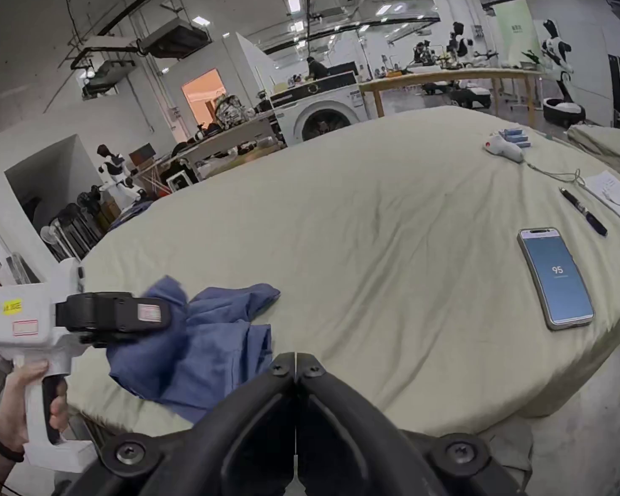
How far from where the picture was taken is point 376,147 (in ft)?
2.25

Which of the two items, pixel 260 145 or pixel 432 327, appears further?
pixel 260 145

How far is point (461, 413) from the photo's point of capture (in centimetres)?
14.5

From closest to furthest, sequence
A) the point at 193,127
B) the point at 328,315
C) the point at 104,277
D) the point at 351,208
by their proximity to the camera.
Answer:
the point at 328,315
the point at 351,208
the point at 104,277
the point at 193,127

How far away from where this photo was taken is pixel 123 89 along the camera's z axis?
13.146 ft

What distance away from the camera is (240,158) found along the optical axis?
212.5 cm

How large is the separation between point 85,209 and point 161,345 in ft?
18.05

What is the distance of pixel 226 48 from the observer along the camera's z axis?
175.07 inches

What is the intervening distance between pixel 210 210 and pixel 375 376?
671 millimetres

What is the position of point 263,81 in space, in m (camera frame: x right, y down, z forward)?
(-1.263, -4.763, 5.677)

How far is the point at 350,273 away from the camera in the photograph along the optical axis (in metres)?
0.32

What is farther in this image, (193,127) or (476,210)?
(193,127)

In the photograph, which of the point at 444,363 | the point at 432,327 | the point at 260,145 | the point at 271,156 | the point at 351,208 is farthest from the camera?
the point at 260,145

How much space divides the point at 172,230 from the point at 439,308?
745 millimetres

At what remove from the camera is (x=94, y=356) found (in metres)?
0.32

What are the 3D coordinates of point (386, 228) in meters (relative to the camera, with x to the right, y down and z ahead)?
(0.121, -0.030, 0.368)

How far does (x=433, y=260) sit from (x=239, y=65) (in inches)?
266.75

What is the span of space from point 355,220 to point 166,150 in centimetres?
668.6

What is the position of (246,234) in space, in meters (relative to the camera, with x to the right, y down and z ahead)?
(-0.137, -0.030, 0.501)

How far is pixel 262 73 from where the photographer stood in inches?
224.92

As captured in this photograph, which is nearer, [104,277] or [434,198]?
[434,198]

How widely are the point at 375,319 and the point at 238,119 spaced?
71.87 inches

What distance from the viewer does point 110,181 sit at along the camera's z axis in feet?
9.51
